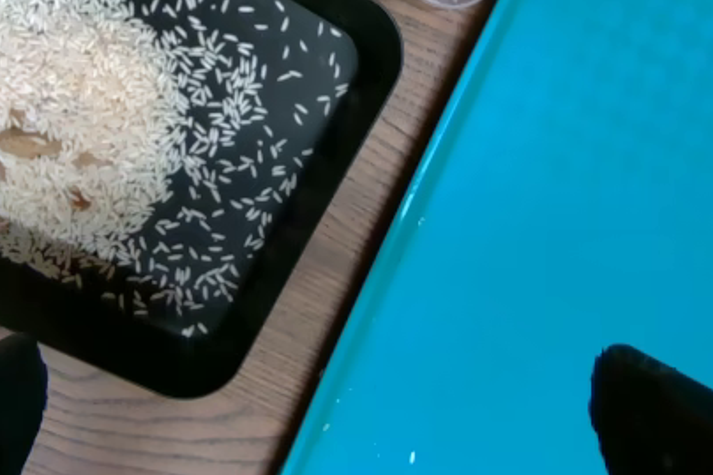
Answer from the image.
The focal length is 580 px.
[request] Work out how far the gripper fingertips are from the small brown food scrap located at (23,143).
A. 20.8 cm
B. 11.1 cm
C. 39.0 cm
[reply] A
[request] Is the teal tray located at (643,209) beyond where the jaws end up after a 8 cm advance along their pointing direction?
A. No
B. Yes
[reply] B
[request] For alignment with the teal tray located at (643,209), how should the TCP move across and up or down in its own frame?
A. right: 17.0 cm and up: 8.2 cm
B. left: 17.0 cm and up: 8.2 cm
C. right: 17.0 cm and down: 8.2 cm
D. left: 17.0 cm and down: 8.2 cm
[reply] C
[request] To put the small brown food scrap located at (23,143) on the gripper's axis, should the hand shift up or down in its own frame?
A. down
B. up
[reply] A
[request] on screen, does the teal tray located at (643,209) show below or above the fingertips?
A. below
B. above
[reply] B
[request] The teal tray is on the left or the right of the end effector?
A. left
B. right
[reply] B
